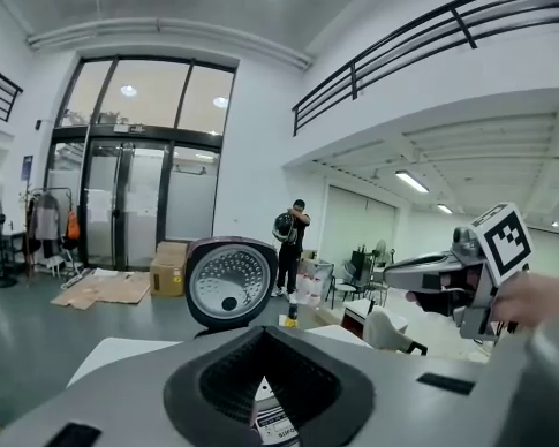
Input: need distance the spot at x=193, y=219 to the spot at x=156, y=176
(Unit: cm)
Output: 103
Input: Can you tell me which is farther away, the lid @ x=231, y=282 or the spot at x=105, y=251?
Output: spot at x=105, y=251
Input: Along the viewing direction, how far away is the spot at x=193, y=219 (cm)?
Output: 298
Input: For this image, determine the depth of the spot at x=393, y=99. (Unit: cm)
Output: 139
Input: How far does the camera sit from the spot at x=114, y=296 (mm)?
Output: 1653
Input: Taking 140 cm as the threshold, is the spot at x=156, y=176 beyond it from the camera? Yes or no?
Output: yes
